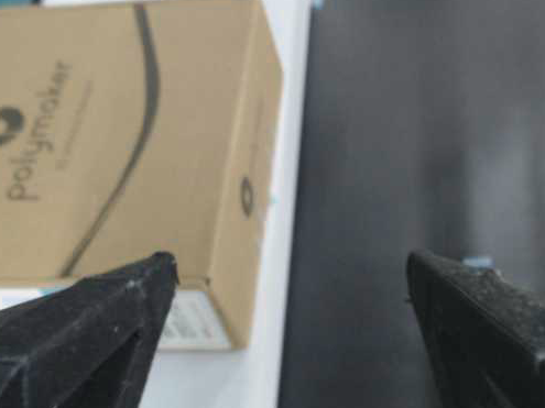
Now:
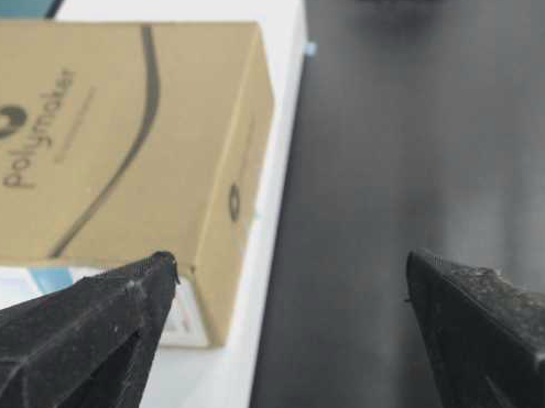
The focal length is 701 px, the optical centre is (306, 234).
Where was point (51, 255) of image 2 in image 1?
[61, 274]
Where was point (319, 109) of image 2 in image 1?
[331, 71]
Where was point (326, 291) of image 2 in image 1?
[349, 271]
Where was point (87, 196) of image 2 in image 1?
[93, 205]
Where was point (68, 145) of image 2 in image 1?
[69, 149]
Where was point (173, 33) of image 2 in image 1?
[167, 9]
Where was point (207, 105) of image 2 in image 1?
[210, 93]
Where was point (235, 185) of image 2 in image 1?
[245, 177]
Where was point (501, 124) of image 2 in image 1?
[524, 75]
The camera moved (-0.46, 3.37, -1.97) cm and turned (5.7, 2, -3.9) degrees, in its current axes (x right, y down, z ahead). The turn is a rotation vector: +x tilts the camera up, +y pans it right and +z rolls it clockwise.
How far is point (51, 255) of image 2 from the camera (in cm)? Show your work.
Same point in image 1: (61, 274)
Lens distortion: small
With the camera's turn undone = (61, 274) rotated by (-5.7, -2, 3.9) degrees = (26, 327)
Disparity in y = 327 − 255 = 72 px
Pixels from centre = 327 − 234 = 93 px
Depth = (focal length × move down − pixels from centre × move ahead) ÷ disparity = (701 × 3.37 − 93 × (-1.97)) ÷ 72 = (2362.37 − (-183.21)) ÷ 72 = 2545.58 ÷ 72 = 35.4 cm
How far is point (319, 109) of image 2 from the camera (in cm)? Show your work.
Same point in image 1: (331, 71)
Lens distortion: small
With the camera's turn undone = (331, 71) rotated by (-5.7, -2, 3.9) degrees = (315, 144)
Disparity in y = 144 − 109 = 35 px
Pixels from centre = 144 − 234 = -90 px
Depth = (focal length × move down − pixels from centre × move ahead) ÷ disparity = (701 × 3.37 − (-90) × (-1.97)) ÷ 35 = (2362.37 − 177.3) ÷ 35 = 2185.07 ÷ 35 = 62.4 cm
